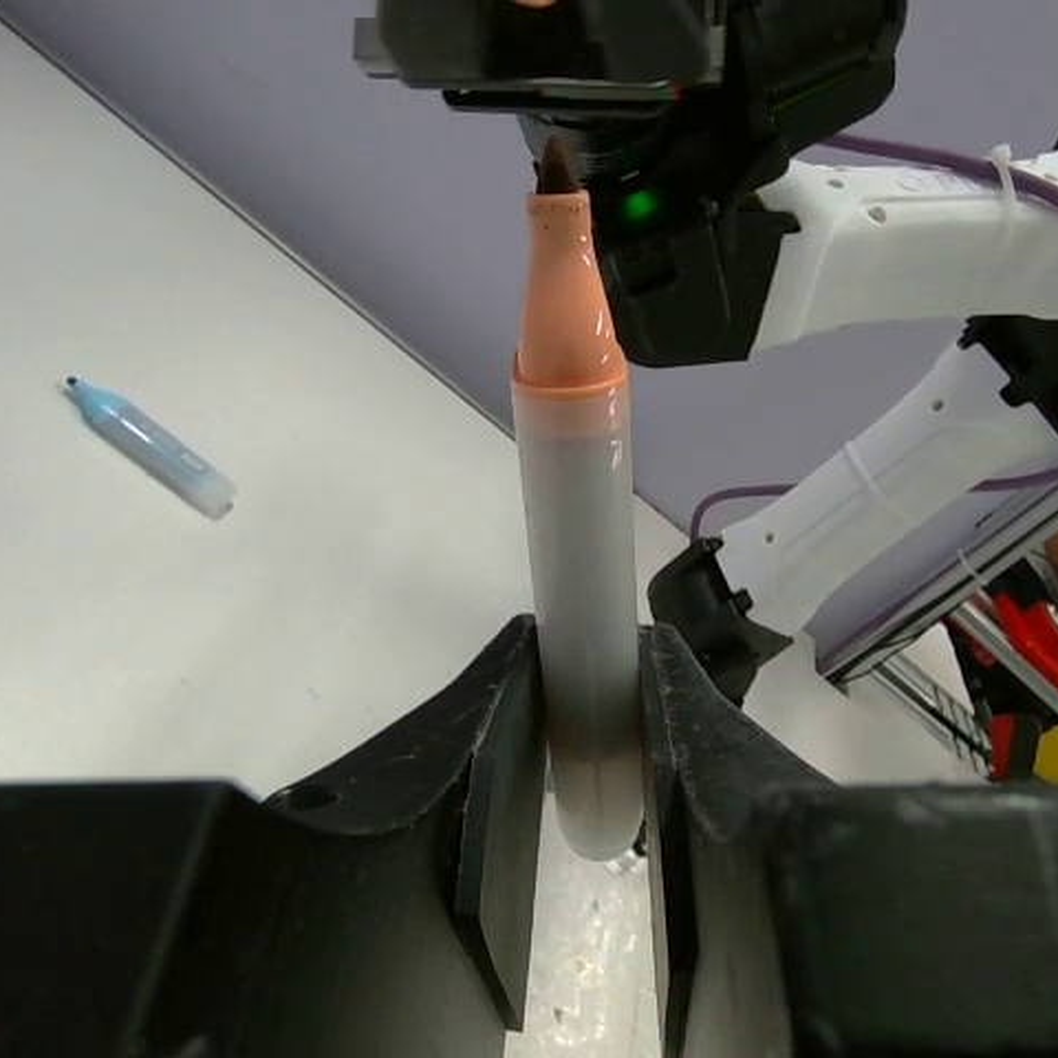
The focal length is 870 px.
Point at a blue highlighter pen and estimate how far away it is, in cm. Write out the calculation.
Position in the image: (109, 413)
Edges: (66, 381), (230, 508)
Span in pixels = sqrt((230 - 66)^2 + (508 - 381)^2) = 207 px
Real span ≈ 10.7 cm
Distance from the camera = focal length * real span / span in pixels = 870 * 10.7 / 207 = 45.0 cm
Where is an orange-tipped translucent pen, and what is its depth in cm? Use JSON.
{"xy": [569, 364], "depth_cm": 10.0}
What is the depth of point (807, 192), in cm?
32.1
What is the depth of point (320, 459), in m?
0.57
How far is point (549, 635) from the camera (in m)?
0.12
